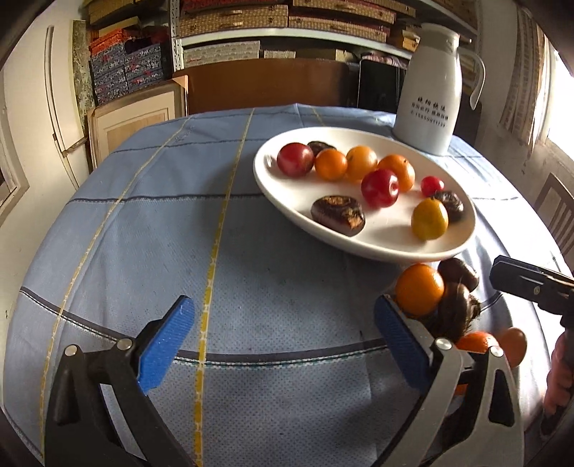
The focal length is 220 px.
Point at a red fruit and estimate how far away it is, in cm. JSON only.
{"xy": [379, 185], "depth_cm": 18.7}
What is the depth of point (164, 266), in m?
0.17
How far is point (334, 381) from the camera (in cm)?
11.0
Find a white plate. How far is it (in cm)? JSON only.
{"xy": [385, 239], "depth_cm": 18.0}
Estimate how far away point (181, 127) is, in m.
0.42
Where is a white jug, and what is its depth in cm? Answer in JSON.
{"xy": [429, 102], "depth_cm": 30.2}
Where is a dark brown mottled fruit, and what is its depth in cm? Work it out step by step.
Position in the image: (339, 213)
Edges: (314, 202), (365, 223)
Size in pixels = √((365 - 314)² + (223 - 202)²) = 55 px
True size ≈ 4.4 cm
Distance = focal length × true size / size in pixels = 220 × 4.4 / 55 = 17.6 cm
